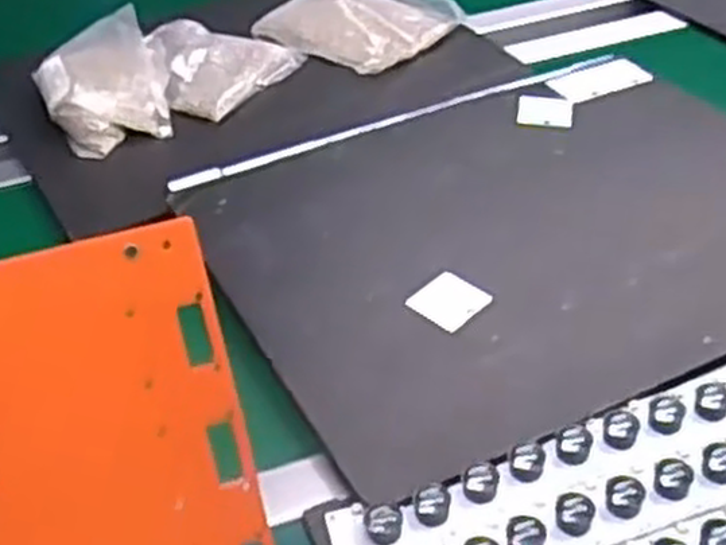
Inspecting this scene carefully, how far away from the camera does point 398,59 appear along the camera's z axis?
3.368ft

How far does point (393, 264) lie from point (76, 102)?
354mm

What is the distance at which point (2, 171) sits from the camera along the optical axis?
0.94 m

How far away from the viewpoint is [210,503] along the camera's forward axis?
1.616 ft

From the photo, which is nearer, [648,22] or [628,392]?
[628,392]

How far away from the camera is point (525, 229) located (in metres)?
0.82

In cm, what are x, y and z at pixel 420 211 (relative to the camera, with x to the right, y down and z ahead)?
(4.7, -4.9, 83.3)

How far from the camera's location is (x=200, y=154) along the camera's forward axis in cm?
93.1

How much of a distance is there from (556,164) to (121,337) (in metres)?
0.49

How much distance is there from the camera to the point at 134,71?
0.96 metres

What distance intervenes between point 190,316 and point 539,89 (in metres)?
0.58

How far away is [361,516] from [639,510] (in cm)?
16.3

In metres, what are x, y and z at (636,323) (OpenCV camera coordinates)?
(0.193, 0.036, 0.738)

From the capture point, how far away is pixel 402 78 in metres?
1.01

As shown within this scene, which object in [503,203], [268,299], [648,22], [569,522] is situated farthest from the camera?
[648,22]

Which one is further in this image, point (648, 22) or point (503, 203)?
point (648, 22)

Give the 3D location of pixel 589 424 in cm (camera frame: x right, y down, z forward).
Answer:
(14.4, 9.7, 66.5)

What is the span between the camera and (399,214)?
833mm

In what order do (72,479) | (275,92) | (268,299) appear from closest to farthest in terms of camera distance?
(72,479), (268,299), (275,92)

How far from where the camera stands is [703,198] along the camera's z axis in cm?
81.8

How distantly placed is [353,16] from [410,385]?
497mm

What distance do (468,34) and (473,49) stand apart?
33mm
